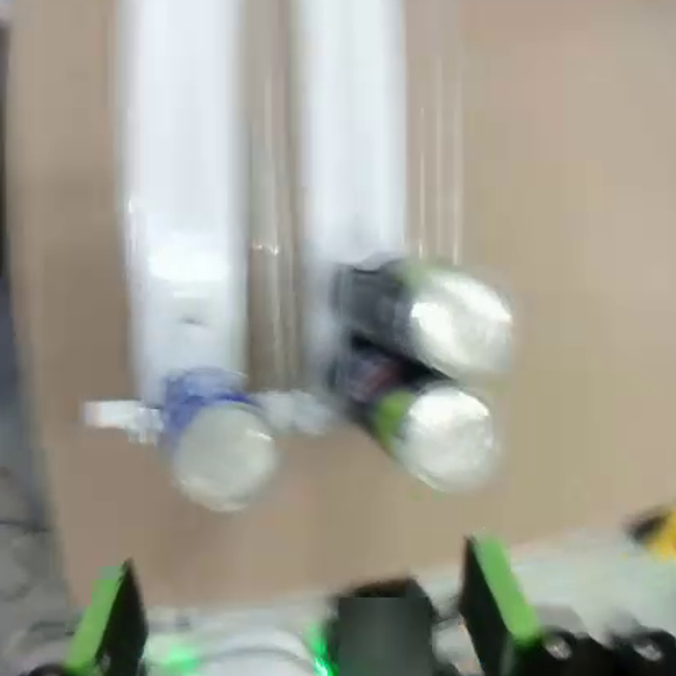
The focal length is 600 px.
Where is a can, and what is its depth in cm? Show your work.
Location: (218, 436)
Edge pixels: (169, 455), (268, 419)
Span in the image = sqrt((268 - 169)^2 + (455 - 419)^2) = 105 px
True span ≈ 4.8 cm
Depth = focal length * true span / span in the image = 600 * 4.8 / 105 = 27.4 cm
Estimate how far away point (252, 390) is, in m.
0.412
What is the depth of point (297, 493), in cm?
44.1
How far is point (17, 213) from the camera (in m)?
0.351
